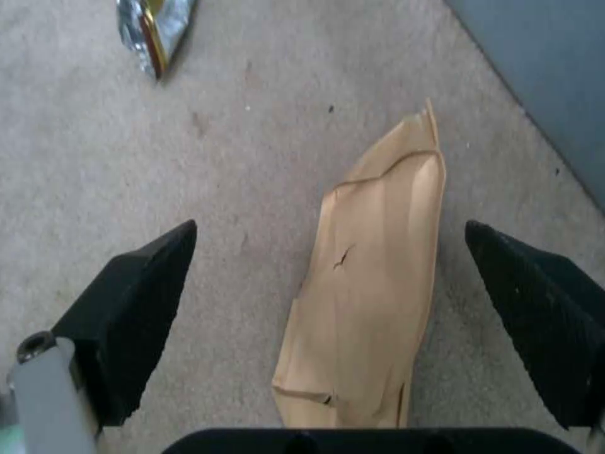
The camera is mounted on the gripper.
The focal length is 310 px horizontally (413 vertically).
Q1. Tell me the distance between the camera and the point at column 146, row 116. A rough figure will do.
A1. 29 cm

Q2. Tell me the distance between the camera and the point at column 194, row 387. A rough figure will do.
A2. 22 cm

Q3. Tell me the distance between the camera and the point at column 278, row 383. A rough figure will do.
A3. 20 cm

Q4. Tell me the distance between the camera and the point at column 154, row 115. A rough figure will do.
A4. 29 cm

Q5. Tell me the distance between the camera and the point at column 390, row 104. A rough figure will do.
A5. 27 cm

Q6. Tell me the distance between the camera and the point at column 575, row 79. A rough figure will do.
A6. 20 cm

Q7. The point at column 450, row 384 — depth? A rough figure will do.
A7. 20 cm

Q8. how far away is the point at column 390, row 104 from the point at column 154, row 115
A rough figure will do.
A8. 22 cm

